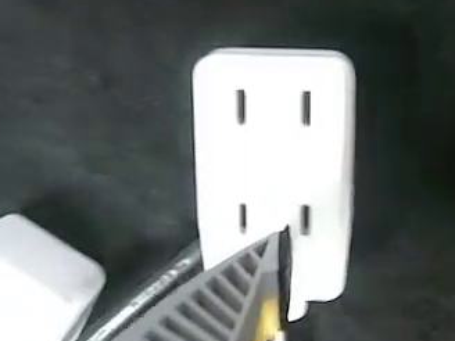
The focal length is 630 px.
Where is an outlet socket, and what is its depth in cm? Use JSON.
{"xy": [273, 162], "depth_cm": 13.0}
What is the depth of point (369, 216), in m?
0.143
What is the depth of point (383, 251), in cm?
14.4
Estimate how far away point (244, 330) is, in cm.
10.0
